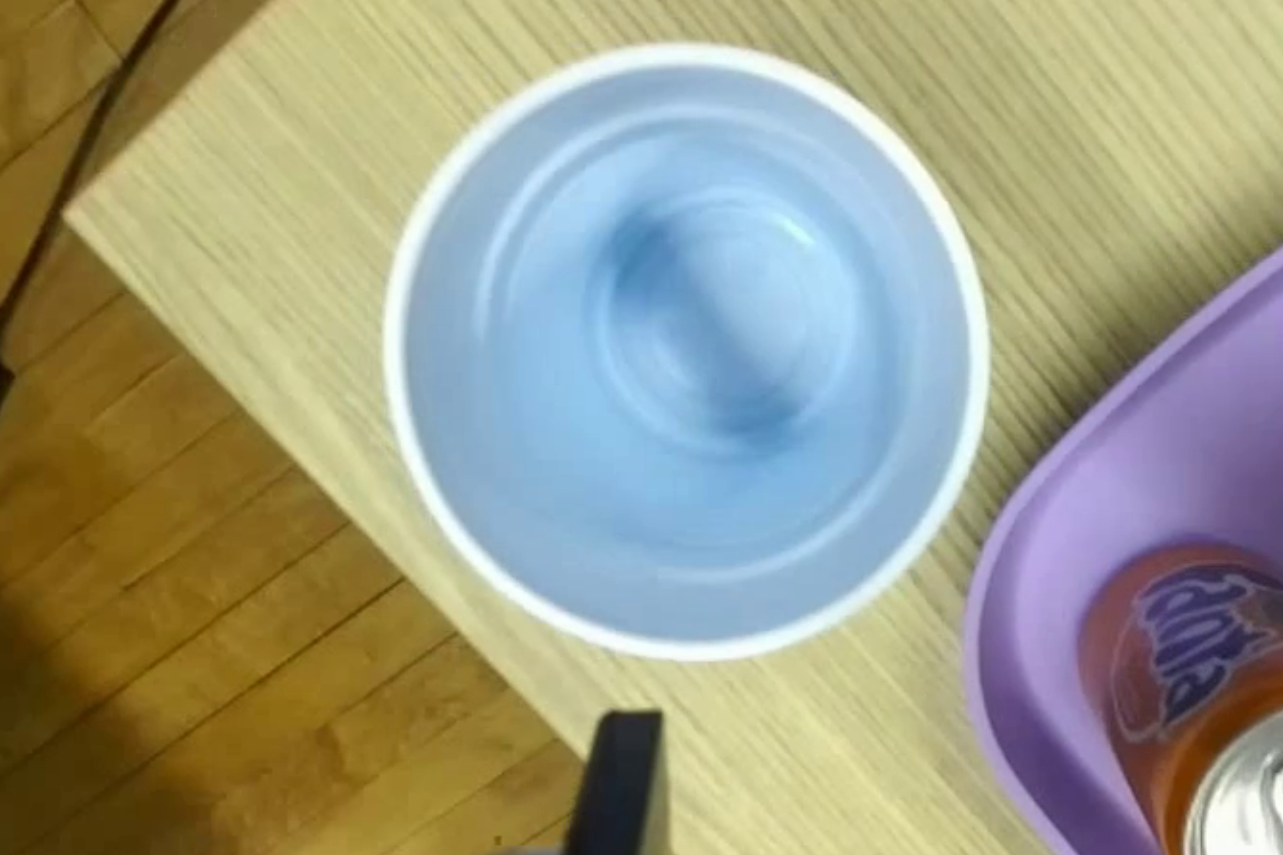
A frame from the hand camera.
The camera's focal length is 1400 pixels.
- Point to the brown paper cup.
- I can't find the brown paper cup in this picture.
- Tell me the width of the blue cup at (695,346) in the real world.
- The estimated width of the blue cup at (695,346) is 0.092 m.
